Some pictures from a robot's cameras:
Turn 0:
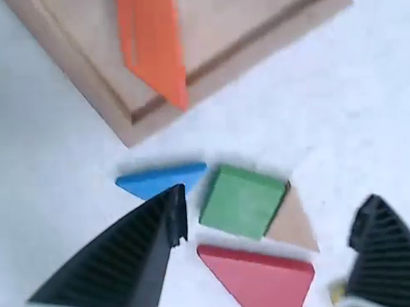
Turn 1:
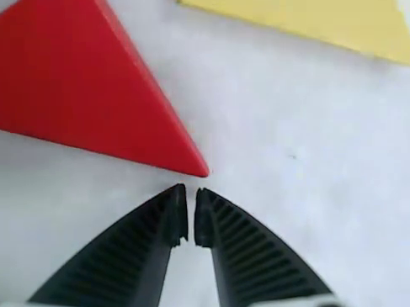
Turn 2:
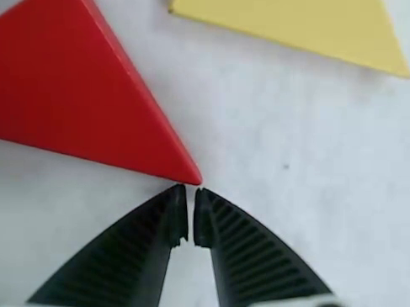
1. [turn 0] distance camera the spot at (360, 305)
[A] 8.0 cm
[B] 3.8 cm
A
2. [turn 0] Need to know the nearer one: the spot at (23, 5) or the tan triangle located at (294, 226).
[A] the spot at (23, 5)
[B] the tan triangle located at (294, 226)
A
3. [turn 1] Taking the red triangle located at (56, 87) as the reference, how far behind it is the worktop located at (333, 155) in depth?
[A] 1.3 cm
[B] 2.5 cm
B
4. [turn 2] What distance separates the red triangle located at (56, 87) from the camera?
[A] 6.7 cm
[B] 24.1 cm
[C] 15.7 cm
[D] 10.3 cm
D
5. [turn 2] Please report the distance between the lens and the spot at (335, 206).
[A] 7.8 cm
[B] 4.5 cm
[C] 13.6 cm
C
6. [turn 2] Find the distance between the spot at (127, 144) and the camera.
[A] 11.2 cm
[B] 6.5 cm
A
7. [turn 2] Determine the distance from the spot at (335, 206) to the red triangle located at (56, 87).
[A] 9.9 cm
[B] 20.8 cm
A
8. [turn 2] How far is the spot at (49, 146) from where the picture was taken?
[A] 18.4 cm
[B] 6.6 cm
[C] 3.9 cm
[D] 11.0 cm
D
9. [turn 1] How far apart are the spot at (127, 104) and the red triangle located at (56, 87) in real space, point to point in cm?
1.9 cm
